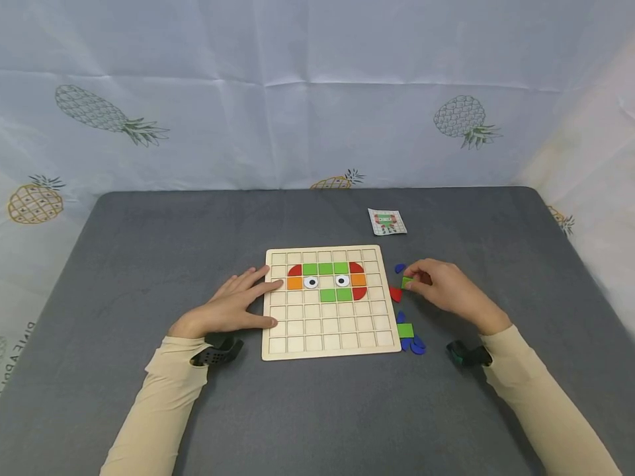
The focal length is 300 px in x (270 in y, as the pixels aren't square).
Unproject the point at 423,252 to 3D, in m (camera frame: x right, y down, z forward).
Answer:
(0.213, 0.033, 0.602)

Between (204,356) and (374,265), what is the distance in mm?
332

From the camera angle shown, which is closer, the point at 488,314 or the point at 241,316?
the point at 488,314

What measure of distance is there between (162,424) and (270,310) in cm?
21.4

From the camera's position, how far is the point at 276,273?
1.865ft

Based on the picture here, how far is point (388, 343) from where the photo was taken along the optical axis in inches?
19.48

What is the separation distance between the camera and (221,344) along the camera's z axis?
450mm

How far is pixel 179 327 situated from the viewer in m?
0.41

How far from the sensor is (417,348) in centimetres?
49.3

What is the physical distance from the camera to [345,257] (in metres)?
0.59

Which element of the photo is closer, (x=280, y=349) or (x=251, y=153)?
(x=280, y=349)

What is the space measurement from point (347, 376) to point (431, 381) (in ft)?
0.43

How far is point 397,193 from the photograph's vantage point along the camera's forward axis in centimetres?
70.4

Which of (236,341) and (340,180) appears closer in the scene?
(236,341)

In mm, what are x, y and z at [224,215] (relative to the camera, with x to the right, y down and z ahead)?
(-195, -52, 647)

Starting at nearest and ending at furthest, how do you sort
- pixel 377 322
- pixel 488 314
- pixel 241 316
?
pixel 488 314, pixel 241 316, pixel 377 322

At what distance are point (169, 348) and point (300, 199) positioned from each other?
1.338 feet

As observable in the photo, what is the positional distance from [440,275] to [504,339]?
12.2cm

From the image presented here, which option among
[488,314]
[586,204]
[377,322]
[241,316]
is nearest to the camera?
[488,314]

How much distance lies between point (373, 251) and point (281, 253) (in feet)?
0.60

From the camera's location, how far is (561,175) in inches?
25.14

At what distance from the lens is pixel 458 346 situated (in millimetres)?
457

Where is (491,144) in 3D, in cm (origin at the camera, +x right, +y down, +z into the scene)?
(35.4, -21.2, 60.4)
